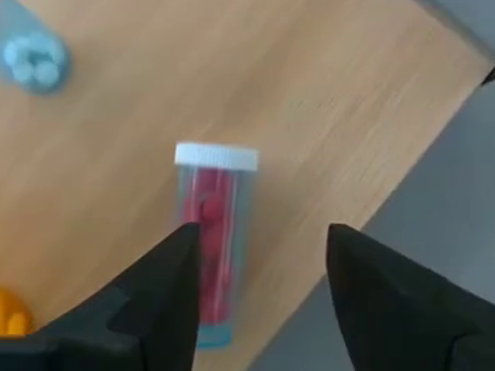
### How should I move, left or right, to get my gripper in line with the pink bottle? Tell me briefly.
I'm going with left.

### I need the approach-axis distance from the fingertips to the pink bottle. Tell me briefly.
Still 1.1 in.

